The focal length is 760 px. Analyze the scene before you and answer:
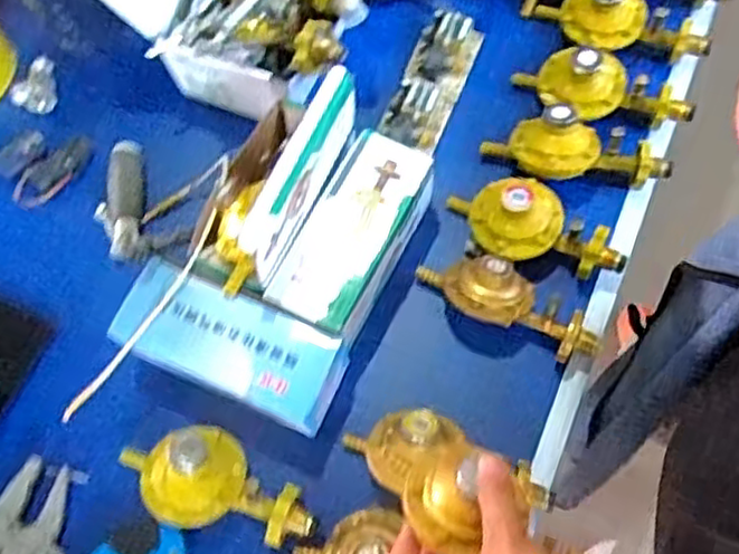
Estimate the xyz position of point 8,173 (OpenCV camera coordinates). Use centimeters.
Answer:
(-36.3, -10.4, 77.2)

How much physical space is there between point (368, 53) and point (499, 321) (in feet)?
1.131

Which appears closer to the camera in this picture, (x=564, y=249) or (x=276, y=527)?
(x=276, y=527)

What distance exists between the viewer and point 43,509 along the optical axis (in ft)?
2.132

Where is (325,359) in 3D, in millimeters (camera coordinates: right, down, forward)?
(-36, 69, 638)

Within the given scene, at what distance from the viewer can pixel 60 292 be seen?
28.65 inches

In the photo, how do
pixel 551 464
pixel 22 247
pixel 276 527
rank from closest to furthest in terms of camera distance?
pixel 276 527
pixel 551 464
pixel 22 247

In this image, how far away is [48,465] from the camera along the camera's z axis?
66.8 cm

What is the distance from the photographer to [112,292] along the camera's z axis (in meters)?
0.714

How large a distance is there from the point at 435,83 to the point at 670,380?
365 mm

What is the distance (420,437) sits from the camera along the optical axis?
23.76 inches

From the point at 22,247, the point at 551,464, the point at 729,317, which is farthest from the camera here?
the point at 22,247

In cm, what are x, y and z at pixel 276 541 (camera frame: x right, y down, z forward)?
(-7.3, 20.9, 60.3)

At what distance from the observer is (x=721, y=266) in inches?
20.27

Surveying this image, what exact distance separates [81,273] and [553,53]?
0.525 m

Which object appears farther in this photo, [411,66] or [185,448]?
[411,66]

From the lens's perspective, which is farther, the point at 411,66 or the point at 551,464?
the point at 411,66

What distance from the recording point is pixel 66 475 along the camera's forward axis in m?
0.665

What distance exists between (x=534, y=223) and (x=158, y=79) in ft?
1.333

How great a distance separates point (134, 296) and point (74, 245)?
0.414 feet

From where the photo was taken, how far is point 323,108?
615mm

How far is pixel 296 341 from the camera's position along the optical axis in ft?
2.086

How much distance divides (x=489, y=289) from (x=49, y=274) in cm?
41.6
